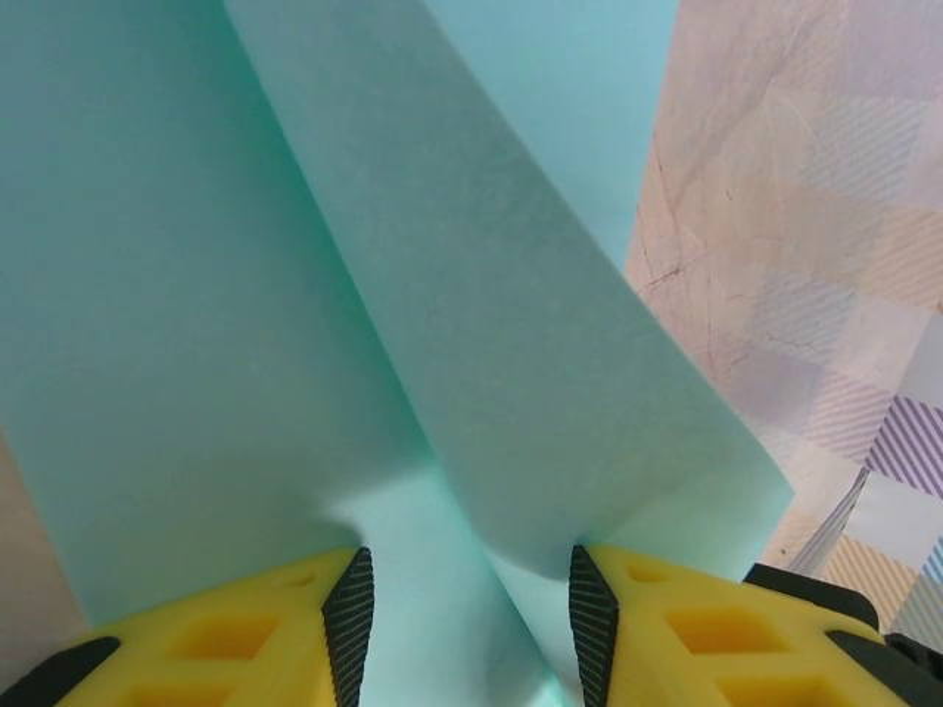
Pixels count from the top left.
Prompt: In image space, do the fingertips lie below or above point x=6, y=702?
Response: Above.

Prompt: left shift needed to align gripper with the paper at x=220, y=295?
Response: Yep.

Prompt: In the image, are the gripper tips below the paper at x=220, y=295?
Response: Yep.

